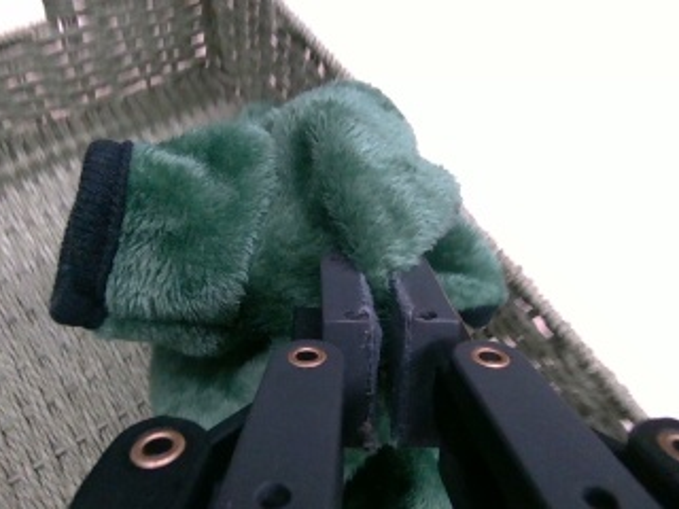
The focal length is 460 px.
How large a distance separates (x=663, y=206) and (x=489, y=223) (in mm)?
153

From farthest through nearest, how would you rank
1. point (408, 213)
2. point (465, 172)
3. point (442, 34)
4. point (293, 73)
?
point (442, 34) > point (465, 172) > point (293, 73) > point (408, 213)

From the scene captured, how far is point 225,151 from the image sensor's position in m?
0.114

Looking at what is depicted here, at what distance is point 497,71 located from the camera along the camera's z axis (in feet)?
1.293

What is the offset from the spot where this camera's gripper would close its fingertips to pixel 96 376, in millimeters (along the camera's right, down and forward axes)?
(-136, 57, 127)

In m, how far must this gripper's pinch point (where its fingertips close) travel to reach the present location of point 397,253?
0.020

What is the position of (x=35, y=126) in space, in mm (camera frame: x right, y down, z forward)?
(-196, -82, 289)

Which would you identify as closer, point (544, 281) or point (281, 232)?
point (281, 232)

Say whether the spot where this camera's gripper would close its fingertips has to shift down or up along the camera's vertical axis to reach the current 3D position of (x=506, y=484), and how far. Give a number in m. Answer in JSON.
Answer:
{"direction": "down", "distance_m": 0.020}

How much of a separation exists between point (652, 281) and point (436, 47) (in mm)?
249

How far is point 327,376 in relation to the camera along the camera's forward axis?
0.219ft

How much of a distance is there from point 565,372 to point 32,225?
0.291 meters

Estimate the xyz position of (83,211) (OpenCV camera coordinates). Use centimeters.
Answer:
(-5.8, -1.0, 10.2)

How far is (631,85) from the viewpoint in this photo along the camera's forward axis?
1.369ft

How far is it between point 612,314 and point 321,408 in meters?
0.317

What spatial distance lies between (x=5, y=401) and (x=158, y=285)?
18.9cm

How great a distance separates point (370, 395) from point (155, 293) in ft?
0.183

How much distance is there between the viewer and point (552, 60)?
1.356 feet

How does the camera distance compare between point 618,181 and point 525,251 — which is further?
point 618,181

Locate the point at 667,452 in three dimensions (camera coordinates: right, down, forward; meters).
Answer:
(0.039, 0.024, 0.056)

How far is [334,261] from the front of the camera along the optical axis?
0.101 m

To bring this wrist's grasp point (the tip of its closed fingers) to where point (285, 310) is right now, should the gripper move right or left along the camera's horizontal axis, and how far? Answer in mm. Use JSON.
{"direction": "left", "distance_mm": 20}

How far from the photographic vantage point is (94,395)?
0.778 ft

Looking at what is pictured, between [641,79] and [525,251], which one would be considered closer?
[525,251]

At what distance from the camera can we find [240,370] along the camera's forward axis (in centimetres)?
12.0

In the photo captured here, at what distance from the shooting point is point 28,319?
24.6 cm

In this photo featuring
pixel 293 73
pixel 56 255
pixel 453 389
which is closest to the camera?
pixel 453 389
